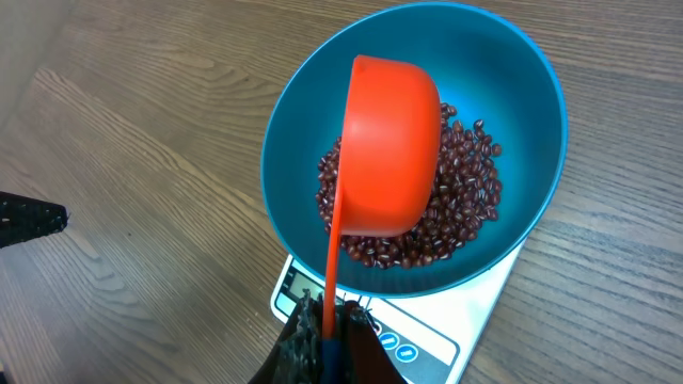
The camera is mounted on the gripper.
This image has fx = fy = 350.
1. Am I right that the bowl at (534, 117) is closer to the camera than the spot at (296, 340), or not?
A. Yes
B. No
B
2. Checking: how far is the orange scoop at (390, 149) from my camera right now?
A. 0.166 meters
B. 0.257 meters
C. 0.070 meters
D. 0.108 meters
D
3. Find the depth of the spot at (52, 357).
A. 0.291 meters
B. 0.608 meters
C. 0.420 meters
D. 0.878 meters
C
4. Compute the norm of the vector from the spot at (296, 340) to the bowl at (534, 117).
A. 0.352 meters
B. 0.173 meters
B
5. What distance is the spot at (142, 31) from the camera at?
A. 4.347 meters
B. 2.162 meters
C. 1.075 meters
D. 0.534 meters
D
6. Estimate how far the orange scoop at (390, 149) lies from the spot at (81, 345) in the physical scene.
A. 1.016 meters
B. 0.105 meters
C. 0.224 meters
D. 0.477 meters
D
